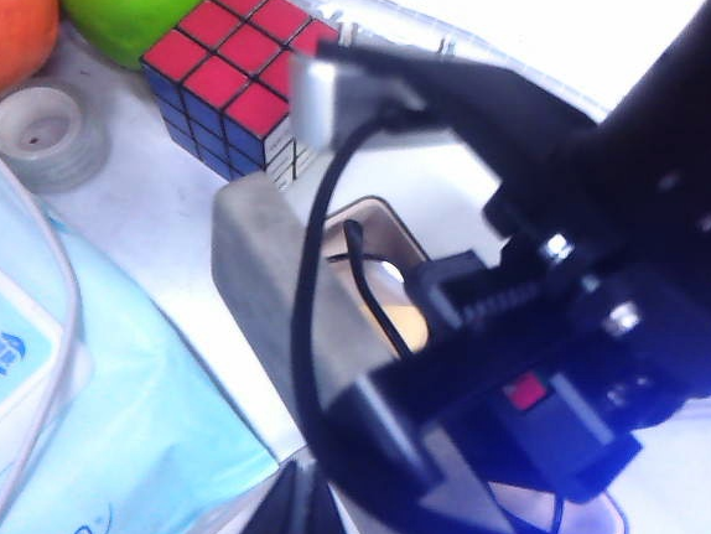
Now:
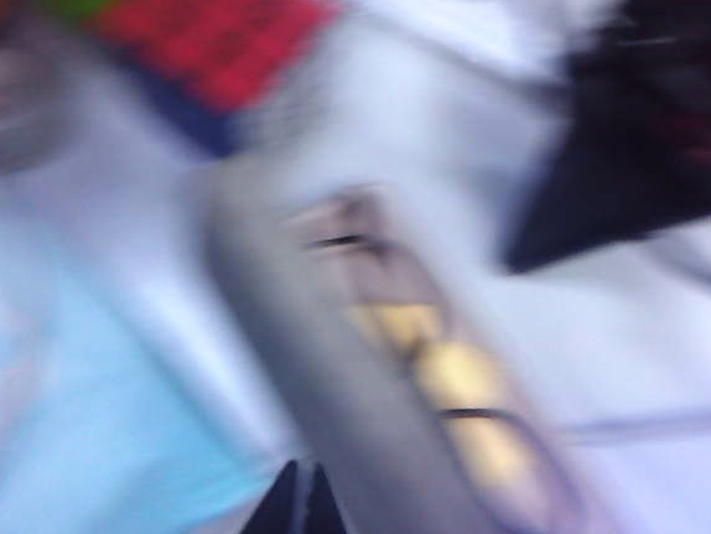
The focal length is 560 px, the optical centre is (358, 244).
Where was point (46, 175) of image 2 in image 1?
[76, 198]
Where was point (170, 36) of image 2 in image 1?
[184, 73]
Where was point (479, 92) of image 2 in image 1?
hidden
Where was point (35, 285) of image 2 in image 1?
[71, 294]
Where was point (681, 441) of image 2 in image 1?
[661, 428]
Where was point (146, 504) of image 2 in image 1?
[170, 485]
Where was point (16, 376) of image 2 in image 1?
[56, 372]
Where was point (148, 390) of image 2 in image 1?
[170, 384]
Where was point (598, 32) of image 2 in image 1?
moved
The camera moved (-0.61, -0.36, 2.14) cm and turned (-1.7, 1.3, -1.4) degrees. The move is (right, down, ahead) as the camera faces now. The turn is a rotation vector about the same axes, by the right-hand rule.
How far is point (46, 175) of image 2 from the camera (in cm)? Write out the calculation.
Same point in image 1: (76, 198)
Lens distortion: small
With the camera's turn undone = (76, 198) rotated by (1.7, -1.3, 1.4) degrees = (60, 173)
Shift in x = 60 - 46 = 14 px
Pixels from centre = 60 - 358 = -298 px
Depth = (focal length * move right - pixels from centre * move ahead) / shift = (560 * (-0.61) - (-298) * 2.14) / 14 = (-341.6 - (-637.72)) / 14 = 296.12 / 14 = 21.2 cm
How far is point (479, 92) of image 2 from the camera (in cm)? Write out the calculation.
Same point in image 1: hidden, so can't triangulate
Estimated depth: about 25.3 cm
